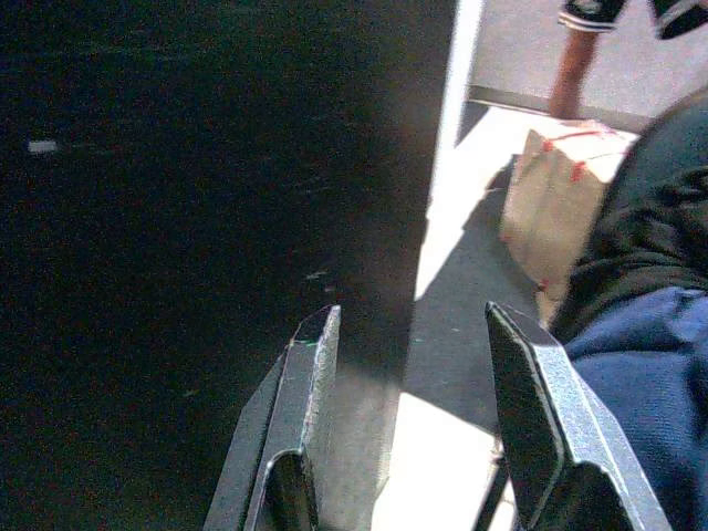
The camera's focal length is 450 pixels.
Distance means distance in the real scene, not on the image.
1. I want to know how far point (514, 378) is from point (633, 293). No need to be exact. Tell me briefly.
Looks like 175 mm.
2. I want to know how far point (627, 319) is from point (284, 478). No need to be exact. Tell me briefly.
Looks like 191 mm.
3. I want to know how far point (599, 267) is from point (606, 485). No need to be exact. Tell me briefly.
Looks like 226 mm.
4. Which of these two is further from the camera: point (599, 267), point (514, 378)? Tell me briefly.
Point (599, 267).
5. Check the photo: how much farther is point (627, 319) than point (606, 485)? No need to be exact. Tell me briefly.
Roughly 140 mm.
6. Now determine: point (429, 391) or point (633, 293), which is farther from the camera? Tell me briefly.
point (429, 391)
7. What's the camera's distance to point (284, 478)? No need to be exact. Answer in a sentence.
I'd say 68 mm.
